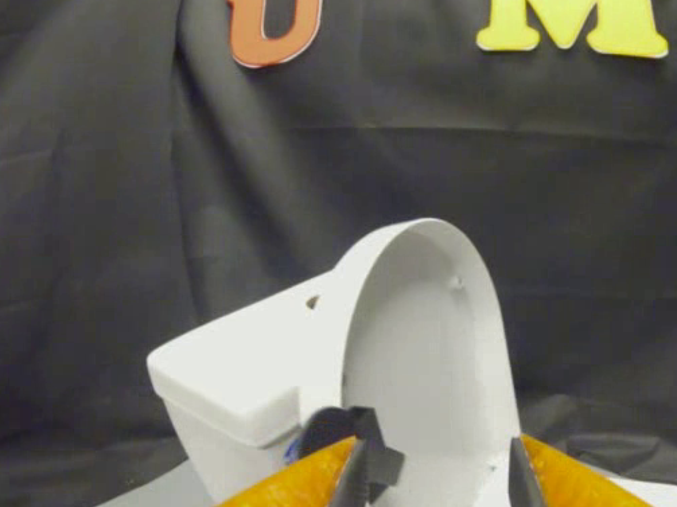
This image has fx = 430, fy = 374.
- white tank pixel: (230, 374)
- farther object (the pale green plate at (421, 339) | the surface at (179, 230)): Can't see any pale green plate.
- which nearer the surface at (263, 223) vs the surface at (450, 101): The surface at (450, 101).
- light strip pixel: No light strip visible.
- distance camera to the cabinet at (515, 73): Not in this picture.
